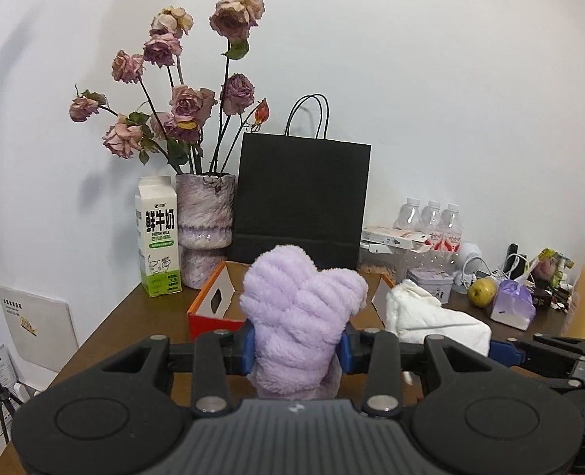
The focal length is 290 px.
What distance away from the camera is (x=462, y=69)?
60.7 cm

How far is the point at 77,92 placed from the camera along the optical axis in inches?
22.36

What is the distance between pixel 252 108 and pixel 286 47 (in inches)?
6.88

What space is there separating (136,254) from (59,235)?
0.280 metres

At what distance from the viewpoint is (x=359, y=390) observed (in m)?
0.336

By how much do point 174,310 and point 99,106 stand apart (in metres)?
0.432

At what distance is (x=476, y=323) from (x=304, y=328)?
128mm

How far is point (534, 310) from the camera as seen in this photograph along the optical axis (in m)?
0.466

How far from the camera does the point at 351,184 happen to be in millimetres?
556

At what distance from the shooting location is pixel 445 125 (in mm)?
648

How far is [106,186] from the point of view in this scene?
0.643 meters

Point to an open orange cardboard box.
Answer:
[211, 305]

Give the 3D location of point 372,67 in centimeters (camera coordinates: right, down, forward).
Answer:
(19.1, -41.6, 60.8)

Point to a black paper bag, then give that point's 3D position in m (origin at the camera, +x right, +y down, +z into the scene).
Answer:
(301, 197), at (0.018, -0.078, 0.567)

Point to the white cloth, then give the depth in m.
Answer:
(429,319), 0.170 m

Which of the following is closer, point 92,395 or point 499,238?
point 92,395

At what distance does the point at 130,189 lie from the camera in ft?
2.136

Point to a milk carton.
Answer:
(158, 236)

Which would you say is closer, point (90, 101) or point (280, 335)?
point (280, 335)

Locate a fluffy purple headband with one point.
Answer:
(299, 311)

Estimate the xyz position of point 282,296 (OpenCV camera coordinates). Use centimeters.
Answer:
(-0.4, 2.6, 12.7)
